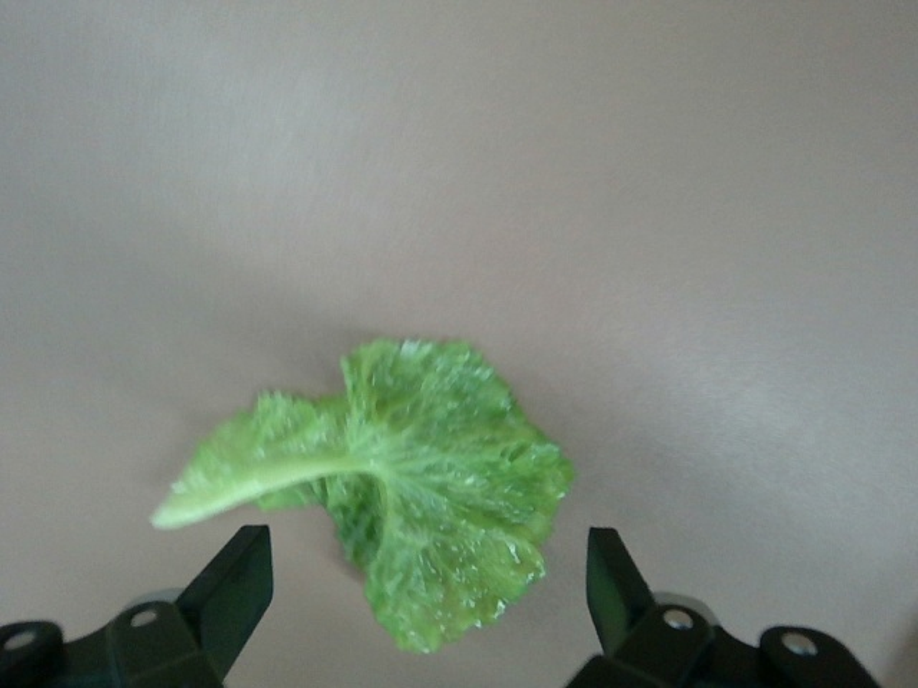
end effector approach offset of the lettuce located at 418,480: 7.7cm
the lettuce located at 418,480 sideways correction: Left by 1.0cm
